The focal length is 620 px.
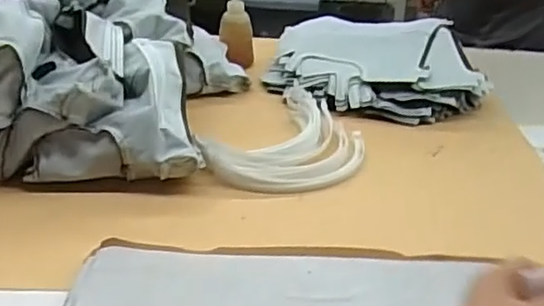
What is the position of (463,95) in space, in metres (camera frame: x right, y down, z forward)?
(0.304, -0.091, 0.962)

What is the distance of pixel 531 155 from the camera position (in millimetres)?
855

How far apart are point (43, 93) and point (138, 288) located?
12.25 inches

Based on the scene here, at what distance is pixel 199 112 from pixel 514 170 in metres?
0.49

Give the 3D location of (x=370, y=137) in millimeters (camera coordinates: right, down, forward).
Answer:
(147, -23, 908)

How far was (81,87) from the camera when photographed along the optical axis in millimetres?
751

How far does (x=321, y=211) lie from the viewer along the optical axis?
0.75 metres

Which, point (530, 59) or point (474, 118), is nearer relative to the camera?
point (474, 118)

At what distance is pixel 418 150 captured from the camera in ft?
2.88

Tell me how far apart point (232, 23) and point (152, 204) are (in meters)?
0.46

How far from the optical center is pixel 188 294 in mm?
593

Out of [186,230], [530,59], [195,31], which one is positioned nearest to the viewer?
[186,230]

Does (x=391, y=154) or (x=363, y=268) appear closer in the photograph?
(x=363, y=268)

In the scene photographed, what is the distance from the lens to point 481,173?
0.80m

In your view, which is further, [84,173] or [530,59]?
[530,59]

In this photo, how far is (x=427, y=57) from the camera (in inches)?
40.03

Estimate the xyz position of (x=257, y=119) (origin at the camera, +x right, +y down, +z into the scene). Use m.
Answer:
(-0.024, -0.055, 0.996)

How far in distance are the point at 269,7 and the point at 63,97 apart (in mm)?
1493

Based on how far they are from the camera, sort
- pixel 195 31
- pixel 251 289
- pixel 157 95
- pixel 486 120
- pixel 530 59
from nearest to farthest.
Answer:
1. pixel 251 289
2. pixel 157 95
3. pixel 486 120
4. pixel 195 31
5. pixel 530 59

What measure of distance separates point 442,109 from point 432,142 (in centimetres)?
8.7

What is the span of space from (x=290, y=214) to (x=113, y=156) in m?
0.23

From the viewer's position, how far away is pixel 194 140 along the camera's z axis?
2.653 ft

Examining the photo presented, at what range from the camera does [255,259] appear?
626 mm
